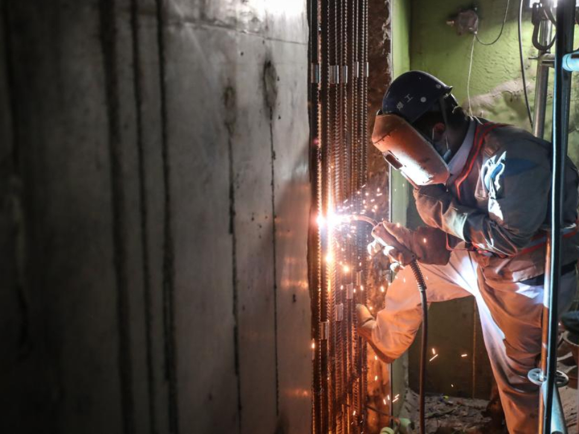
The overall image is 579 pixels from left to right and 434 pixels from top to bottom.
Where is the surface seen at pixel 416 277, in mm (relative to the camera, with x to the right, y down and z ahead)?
(828, 395, 3645)

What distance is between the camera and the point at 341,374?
3.56m

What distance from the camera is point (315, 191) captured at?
282 cm

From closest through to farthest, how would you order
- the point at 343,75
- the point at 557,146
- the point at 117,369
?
the point at 117,369
the point at 557,146
the point at 343,75

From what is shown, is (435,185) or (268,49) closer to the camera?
(268,49)

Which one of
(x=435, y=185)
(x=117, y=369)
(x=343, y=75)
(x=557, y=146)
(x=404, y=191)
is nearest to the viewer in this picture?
(x=117, y=369)

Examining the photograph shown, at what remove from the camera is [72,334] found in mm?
1058

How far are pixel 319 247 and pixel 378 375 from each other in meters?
1.98

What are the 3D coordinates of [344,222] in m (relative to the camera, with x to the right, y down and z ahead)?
(0.33, 0.03, 3.39)

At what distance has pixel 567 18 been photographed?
174cm

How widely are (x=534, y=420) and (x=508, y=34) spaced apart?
145 inches

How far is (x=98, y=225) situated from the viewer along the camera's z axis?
1122 millimetres

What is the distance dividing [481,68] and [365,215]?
2623 mm

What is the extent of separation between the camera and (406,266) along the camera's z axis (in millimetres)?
3930

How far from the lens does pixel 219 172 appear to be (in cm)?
161

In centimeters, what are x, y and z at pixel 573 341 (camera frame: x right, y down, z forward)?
(238, 104, 465)

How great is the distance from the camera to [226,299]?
1.68m

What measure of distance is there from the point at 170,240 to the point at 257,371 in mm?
743

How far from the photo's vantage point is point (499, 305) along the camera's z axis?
3.70 m

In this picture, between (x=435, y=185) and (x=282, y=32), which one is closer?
(x=282, y=32)

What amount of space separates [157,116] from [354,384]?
3.06m

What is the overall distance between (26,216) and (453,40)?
5.44 metres

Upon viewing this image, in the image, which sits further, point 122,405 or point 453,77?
point 453,77
